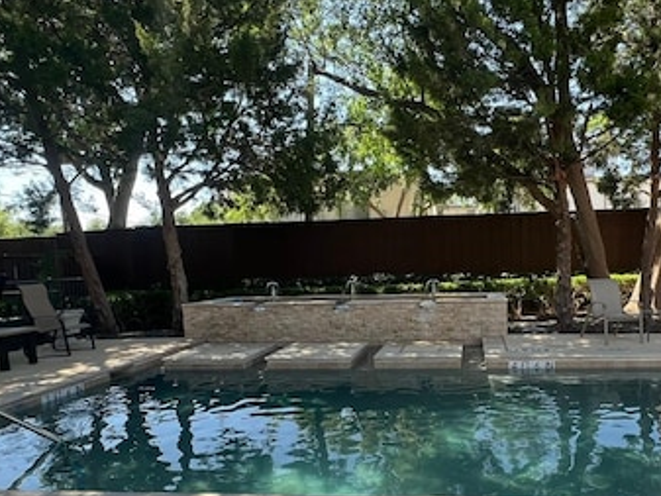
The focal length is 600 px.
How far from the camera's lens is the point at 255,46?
1063 centimetres

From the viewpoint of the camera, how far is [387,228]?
1405 cm

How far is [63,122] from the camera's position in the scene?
11.1 metres

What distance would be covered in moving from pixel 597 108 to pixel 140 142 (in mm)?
7542

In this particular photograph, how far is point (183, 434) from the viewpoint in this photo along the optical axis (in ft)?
20.4

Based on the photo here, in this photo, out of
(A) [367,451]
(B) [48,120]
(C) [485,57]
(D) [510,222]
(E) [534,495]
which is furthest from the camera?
(D) [510,222]

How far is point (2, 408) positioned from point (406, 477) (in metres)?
4.59

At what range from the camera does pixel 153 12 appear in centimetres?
1109

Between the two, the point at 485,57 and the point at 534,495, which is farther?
the point at 485,57

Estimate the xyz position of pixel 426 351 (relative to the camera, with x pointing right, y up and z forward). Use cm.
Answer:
(141, -152, 841)

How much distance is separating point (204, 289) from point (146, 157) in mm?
3617

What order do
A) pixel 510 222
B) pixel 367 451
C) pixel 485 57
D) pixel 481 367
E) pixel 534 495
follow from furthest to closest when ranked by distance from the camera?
pixel 510 222 > pixel 485 57 > pixel 481 367 > pixel 367 451 > pixel 534 495

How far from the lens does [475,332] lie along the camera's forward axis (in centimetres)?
957

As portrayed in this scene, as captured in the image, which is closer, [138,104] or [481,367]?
[481,367]

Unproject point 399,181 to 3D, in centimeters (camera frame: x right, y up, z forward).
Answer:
(227, 205, 1905)

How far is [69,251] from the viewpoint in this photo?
50.2 feet

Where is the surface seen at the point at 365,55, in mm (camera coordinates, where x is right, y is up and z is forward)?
(776, 3681, 12036)

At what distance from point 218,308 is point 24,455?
5.41 meters

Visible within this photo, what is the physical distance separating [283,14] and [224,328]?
18.9 feet

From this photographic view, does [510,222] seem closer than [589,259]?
No

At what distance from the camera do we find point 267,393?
7.55m

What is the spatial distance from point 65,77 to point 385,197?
67.3ft

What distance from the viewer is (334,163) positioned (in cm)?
1183
